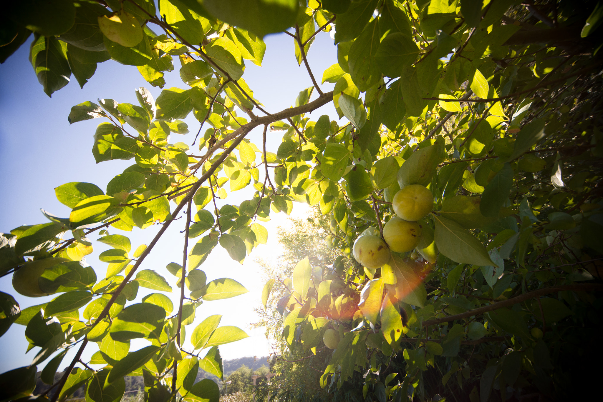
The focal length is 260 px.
Give me the range from the camera to the thin twig at pixel (182, 288). Roughly is fine.
442 mm

Give me the direct distance from the thin twig at pixel (182, 288) to the green leaf at pixel (365, 58). Roughly is fine.
457 mm

Is point (157, 130) in front of point (418, 181), as seen from the camera?
no

What's the z-distance of the green leaf at pixel (365, 58) from the camera? Roughly is fine.
344 mm

i need the depth for the fruit stem at pixel (377, 215)
Roughly is fine.
385 mm

